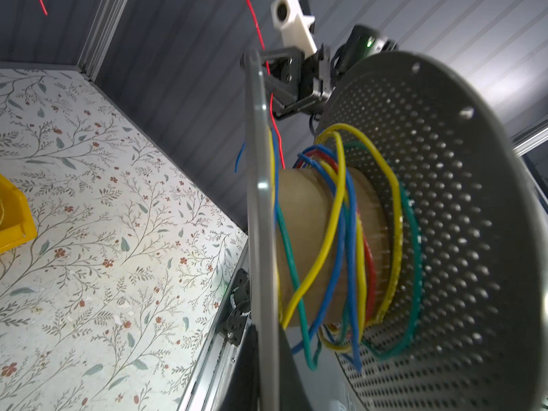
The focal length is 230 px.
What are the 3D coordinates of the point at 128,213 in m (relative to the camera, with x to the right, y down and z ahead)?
(-0.340, 0.018, 0.522)

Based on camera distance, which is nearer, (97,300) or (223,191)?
(97,300)

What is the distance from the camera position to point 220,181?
82.0 cm

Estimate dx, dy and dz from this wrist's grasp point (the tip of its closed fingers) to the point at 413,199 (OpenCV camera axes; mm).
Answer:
(61, -53, 1)

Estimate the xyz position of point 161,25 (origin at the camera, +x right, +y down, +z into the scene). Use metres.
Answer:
(-0.319, -0.477, 0.639)

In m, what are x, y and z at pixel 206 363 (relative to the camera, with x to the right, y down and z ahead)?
(-0.139, 0.303, 0.467)

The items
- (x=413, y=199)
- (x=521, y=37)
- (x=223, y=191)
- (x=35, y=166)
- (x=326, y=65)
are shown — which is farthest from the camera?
(x=223, y=191)

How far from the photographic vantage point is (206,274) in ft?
1.940

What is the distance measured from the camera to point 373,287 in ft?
0.339

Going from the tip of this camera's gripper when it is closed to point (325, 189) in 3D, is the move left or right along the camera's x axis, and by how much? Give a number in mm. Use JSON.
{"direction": "right", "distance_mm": 30}

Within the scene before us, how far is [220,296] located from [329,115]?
533 mm

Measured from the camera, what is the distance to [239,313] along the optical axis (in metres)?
0.578

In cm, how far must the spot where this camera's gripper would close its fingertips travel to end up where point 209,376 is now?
46.9

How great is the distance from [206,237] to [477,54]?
2.639ft

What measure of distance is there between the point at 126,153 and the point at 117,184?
11.6 cm

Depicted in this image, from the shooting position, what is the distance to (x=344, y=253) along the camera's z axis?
10.4 cm

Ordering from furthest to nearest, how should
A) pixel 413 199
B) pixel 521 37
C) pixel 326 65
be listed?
pixel 521 37, pixel 326 65, pixel 413 199

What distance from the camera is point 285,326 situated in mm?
89

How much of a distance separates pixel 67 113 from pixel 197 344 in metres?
0.606

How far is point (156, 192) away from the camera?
0.620 meters

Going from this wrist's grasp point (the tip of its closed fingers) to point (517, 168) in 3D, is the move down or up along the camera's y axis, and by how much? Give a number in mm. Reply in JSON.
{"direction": "up", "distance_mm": 60}

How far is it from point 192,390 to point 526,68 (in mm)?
979

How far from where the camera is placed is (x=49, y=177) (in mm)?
437

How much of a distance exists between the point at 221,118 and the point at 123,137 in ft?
0.941

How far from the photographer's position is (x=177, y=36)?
64.5 cm

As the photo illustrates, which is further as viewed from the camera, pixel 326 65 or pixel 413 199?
pixel 326 65

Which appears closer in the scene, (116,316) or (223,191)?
(116,316)
